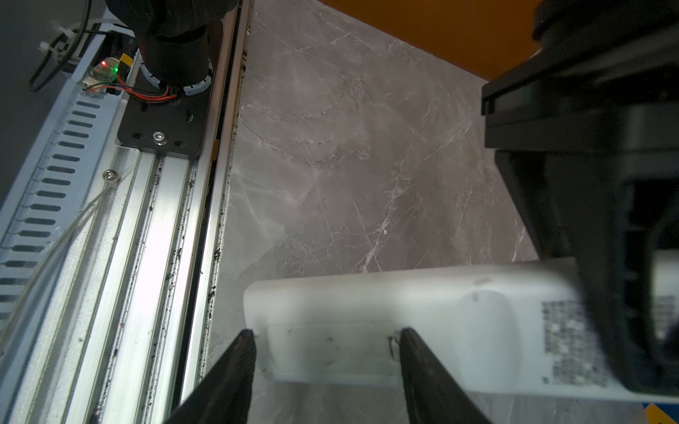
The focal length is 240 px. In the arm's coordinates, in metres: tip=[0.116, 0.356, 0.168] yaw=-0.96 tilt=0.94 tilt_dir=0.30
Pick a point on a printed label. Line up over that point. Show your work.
Printed label: at (573, 341)
Where the gripper would land: (320, 338)
Gap right in the image: about 0.070 m
Gap up in the image: about 0.000 m
Image right, in the arm's axes = (cos(yaw), sin(yaw)) = (cos(-0.96), sin(-0.96)) = (0.574, -0.819)
Image up, in the arm's axes = (-sin(yaw), cos(yaw)) = (0.819, 0.574)
Move = gap right * image right + gap up * image up = 0.070 * (0.574, -0.819) + 0.000 * (0.819, 0.574) = (0.040, -0.057) m
New position = tip + move = (0.116, 0.356) + (0.040, -0.057) = (0.156, 0.299) m
Distance to move = sqrt(0.040^2 + (-0.057)^2) = 0.070 m
Already lined up (within 0.02 m)? 0.070 >= 0.02, so no
